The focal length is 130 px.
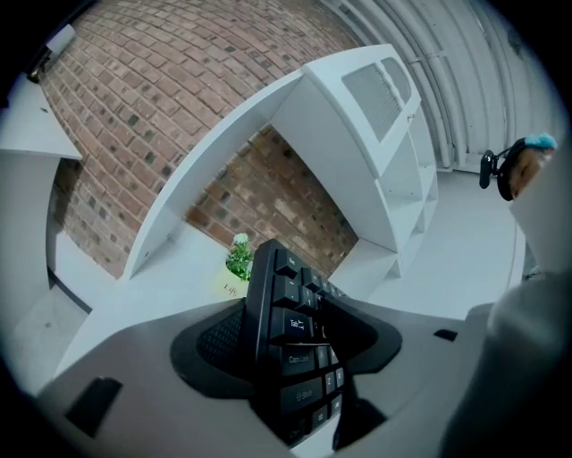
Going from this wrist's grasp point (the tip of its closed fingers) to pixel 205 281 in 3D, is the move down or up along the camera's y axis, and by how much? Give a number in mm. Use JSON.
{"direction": "down", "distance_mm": 95}

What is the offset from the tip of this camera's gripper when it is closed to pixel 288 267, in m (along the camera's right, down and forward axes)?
(-0.006, -0.022, 0.000)

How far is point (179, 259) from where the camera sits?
1.052 feet

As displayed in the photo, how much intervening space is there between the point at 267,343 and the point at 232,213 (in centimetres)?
47.6

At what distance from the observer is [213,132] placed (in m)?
0.156

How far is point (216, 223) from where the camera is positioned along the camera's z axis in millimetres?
474

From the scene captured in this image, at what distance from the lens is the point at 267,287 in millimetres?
99

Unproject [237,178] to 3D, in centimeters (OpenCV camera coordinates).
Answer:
(-17.8, -18.7, 46.0)

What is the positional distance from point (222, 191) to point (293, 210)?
0.301 metres

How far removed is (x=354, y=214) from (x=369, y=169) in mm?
279

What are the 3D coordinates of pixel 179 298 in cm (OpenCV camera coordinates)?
(-22.9, 14.8, 22.6)

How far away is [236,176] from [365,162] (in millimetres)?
416

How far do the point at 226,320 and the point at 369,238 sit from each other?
713 millimetres

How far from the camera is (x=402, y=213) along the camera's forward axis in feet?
1.838

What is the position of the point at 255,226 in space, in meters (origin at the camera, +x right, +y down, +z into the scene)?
(-0.124, -0.011, 0.538)

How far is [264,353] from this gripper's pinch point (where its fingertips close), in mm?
54

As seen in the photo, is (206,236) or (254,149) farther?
(254,149)

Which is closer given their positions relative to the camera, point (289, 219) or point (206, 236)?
point (206, 236)

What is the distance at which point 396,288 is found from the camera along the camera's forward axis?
0.608 meters

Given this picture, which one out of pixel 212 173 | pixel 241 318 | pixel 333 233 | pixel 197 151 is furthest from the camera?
pixel 333 233

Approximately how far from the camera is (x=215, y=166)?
296mm

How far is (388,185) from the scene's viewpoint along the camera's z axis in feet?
2.066

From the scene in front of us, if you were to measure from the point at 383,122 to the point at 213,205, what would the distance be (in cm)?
60.0

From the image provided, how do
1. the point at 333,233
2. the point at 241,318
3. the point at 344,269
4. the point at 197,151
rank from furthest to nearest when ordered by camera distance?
the point at 333,233 → the point at 344,269 → the point at 197,151 → the point at 241,318

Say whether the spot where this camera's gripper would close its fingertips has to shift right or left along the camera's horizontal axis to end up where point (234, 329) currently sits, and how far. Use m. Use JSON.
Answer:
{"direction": "left", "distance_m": 0.045}

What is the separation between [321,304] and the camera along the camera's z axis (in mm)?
106
